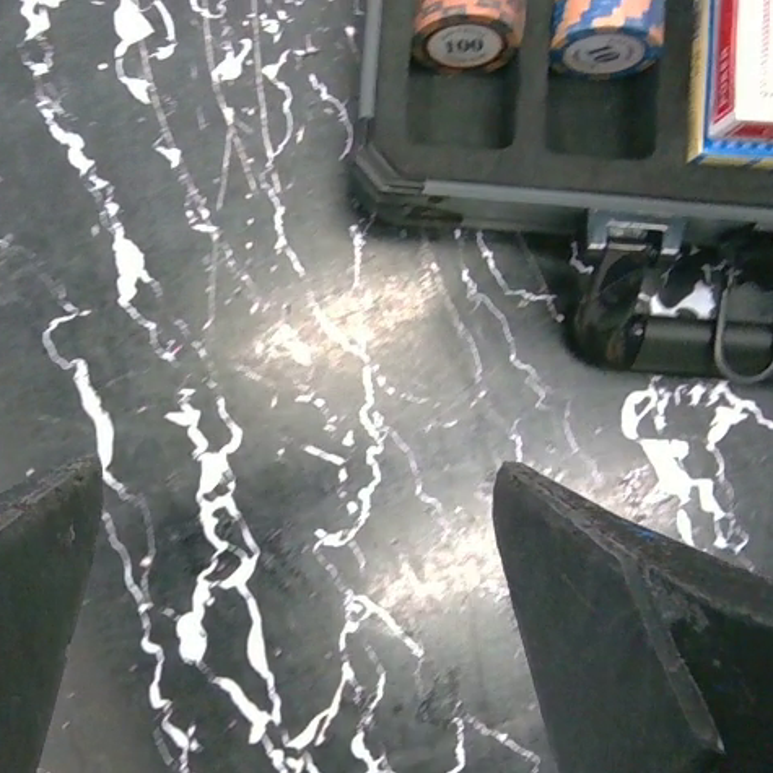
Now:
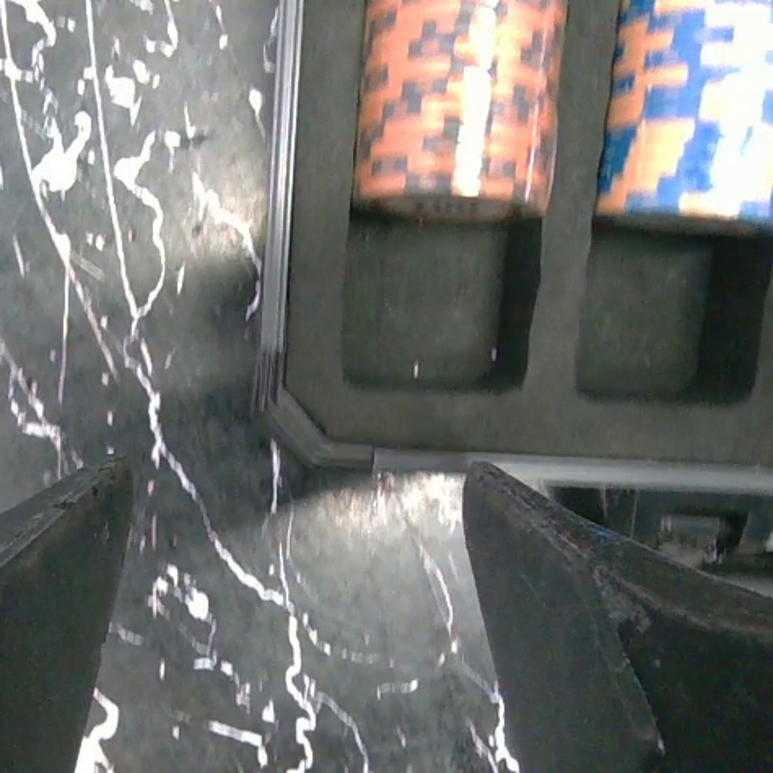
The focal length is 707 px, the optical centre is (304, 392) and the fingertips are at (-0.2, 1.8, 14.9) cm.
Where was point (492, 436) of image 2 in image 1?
[496, 173]
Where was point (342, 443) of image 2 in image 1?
[404, 177]
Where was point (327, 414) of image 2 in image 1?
[398, 156]
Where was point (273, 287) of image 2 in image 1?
[368, 82]
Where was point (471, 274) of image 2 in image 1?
[482, 106]
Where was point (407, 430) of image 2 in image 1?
[445, 168]
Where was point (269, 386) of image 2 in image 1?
[364, 140]
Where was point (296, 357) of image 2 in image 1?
[379, 124]
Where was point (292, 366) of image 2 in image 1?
[376, 129]
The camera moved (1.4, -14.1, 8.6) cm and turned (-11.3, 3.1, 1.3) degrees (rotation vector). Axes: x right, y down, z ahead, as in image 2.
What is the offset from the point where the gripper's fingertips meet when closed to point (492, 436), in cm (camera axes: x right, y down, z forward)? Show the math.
Same point in image 1: (496, 173)
Lens distortion: small
With the camera's turn undone = (496, 173) rotated by (11.3, -3.1, -1.3) degrees = (463, 8)
Parallax in y = 8 - 436 = -428 px
Pixels from centre = 8 - 392 = -384 px
Depth = (focal length · move down - pixels from centre · move ahead) / parallax = (707 · (-14.1) - (-384) · 8.6) / (-428) = (-9968.7 - (-3302.4)) / (-428) = -6666.3 / (-428) = 15.6 cm
Right of the camera = (x - centre x) · depth / focal length = (492 - 304) · 15.6 / 707 = 4.1 cm
Down from the camera = (y - centre y) · depth / focal length = (436 - 392) · 15.6 / 707 = 1.0 cm
From the fingertips = (right, down, depth) - fingertips = (4.1, 1.0, 15.6) - (-0.2, 1.8, 14.9) = (4.3, -0.8, 0.7) cm
Between the fingers? maybe
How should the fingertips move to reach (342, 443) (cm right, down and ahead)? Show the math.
Same point in image 1: (404, 177)
Lens distortion: small
With the camera's turn undone = (404, 177) rotated by (11.3, -3.1, -1.3) degrees = (365, 13)
Parallax in y = 13 - 443 = -430 px
Pixels from centre = 13 - 392 = -379 px
Depth = (focal length · move down - pixels from centre · move ahead) / parallax = (707 · (-14.1) - (-379) · 8.6) / (-430) = (-9968.7 - (-3259.4)) / (-430) = -6709.3 / (-430) = 15.6 cm
Right of the camera = (x - centre x) · depth / focal length = (342 - 304) · 15.6 / 707 = 0.8 cm
Down from the camera = (y - centre y) · depth / focal length = (443 - 392) · 15.6 / 707 = 1.1 cm
From the fingertips = (right, down, depth) - fingertips = (0.8, 1.1, 15.6) - (-0.2, 1.8, 14.9) = (1.0, -0.7, 0.7) cm
Between the fingers? maybe
